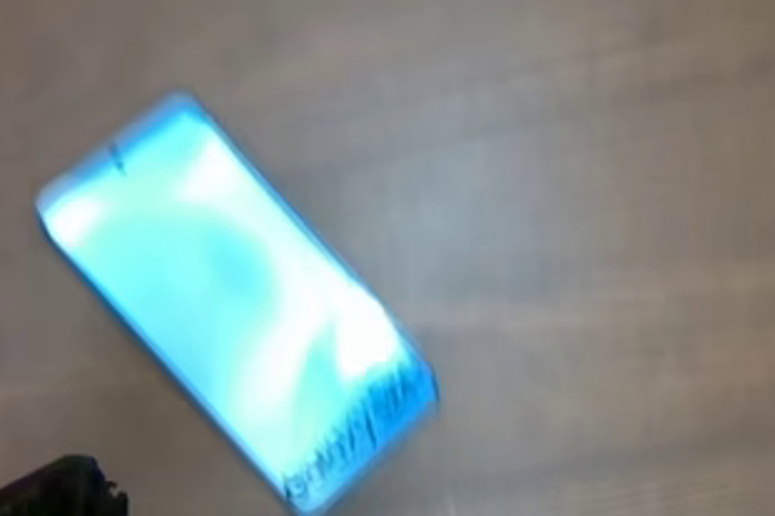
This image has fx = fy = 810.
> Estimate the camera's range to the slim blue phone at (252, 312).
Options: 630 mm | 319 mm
319 mm
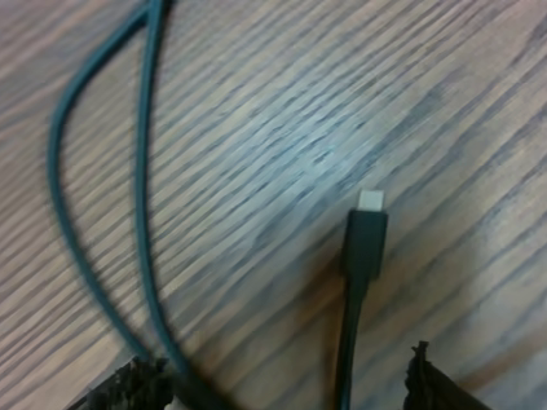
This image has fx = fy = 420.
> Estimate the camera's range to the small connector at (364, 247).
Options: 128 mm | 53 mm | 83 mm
128 mm
